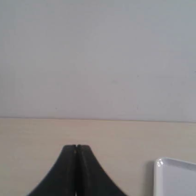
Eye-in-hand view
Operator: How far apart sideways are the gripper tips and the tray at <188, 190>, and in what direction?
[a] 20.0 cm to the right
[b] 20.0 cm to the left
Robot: a
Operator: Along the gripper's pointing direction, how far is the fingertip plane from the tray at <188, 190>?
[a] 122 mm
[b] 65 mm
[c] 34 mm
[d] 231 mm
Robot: d
